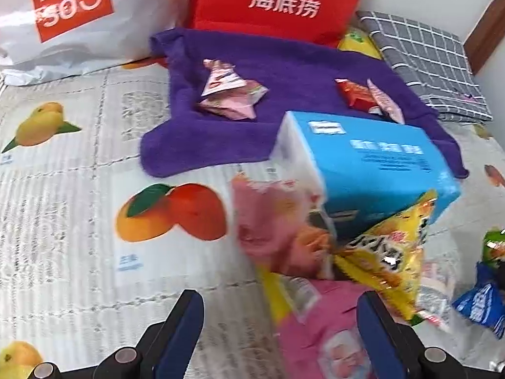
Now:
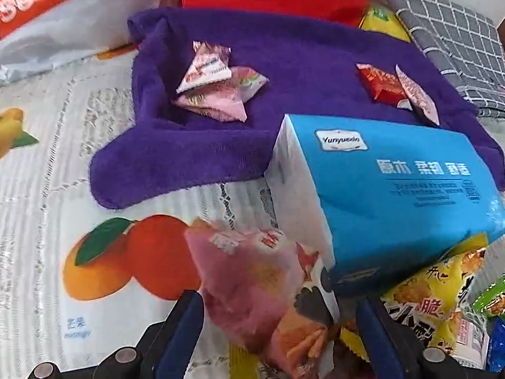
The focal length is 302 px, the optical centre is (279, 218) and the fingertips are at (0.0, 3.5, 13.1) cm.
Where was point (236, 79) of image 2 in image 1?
[246, 88]
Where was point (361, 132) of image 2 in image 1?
[340, 123]
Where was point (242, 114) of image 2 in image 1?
[252, 113]
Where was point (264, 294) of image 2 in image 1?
[285, 221]
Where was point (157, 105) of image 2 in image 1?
[190, 104]
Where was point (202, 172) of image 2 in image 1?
[225, 154]
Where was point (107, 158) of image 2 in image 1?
[155, 139]
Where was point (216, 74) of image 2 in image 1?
[232, 83]
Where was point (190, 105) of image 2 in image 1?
[211, 106]
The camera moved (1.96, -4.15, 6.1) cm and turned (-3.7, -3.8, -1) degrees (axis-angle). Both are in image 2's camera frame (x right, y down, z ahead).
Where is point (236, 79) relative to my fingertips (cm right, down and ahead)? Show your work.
Same point in image 1: (246, 88)
Lens distortion: large, but it mostly cancels out here
With the camera's turn undone = (246, 88) rotated by (3.7, 3.8, 1) degrees = (268, 64)
Disparity in x = 268 - 236 = 32 px
Pixels from centre = 268 - 279 = -11 px
Depth = (focal length × move right - pixels from centre × move ahead) / disparity = (302 × 1.96 - (-11) × 6.1) / 32 = (591.92 - (-67.1)) / 32 = 659.02 / 32 = 20.6 cm
Right of the camera ≈ -3.2 cm
Down from the camera ≈ -10.3 cm
Offset = (right, down, depth) - fingertips = (-3.2, -10.3, 20.6) - (0.0, 3.5, 13.1) = (-3.2, -13.8, 7.5) cm
Would closing now pinch that exact spot? no
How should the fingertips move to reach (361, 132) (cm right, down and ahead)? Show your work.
Same point in image 1: (340, 123)
Lens distortion: too large to triangulate
Depth by eye ≈ 15.6 cm
Right of the camera ≈ 4.5 cm
Down from the camera ≈ -4.7 cm
Offset = (right, down, depth) - fingertips = (4.5, -4.7, 15.6) - (0.0, 3.5, 13.1) = (4.5, -8.2, 2.5) cm
Would closing now pinch that exact spot? no
